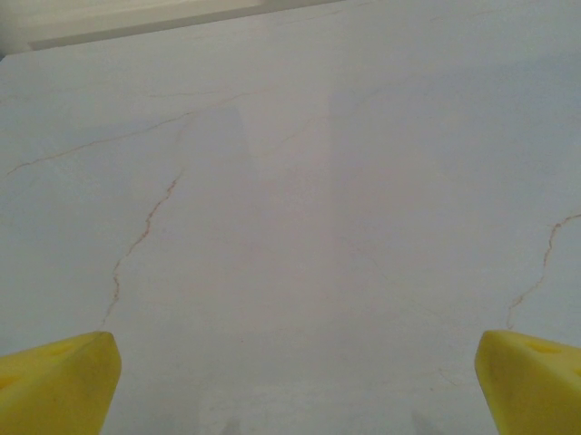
farther from camera: the surface at x=147, y=333 or the surface at x=555, y=404?
(A) the surface at x=555, y=404 (B) the surface at x=147, y=333
(B) the surface at x=147, y=333
What depth would a depth sensor at the camera report for the surface at x=377, y=61?
(A) 0.281 metres (B) 0.603 metres
(A) 0.281 metres
What's the distance between the surface at x=377, y=61 and the surface at x=345, y=14?
(A) 0.147 metres (B) 0.093 metres
(B) 0.093 metres
Which is the more distant of the surface at x=120, y=175 and the surface at x=555, y=33?
(A) the surface at x=120, y=175 (B) the surface at x=555, y=33
(B) the surface at x=555, y=33
What distance is the surface at x=345, y=14 from the camera at?
(A) 0.339 metres (B) 0.207 metres (C) 0.127 metres
(A) 0.339 metres
Find the distance between the surface at x=395, y=40 and the camera.
(A) 0.137 metres (B) 0.298 metres (C) 1.411 metres (D) 0.648 metres
(B) 0.298 metres
Estimate how far the surface at x=395, y=40 lies from the surface at x=555, y=33 in the physical scene.
(A) 0.121 metres (B) 1.119 metres (C) 0.254 metres (D) 0.534 metres
(A) 0.121 metres
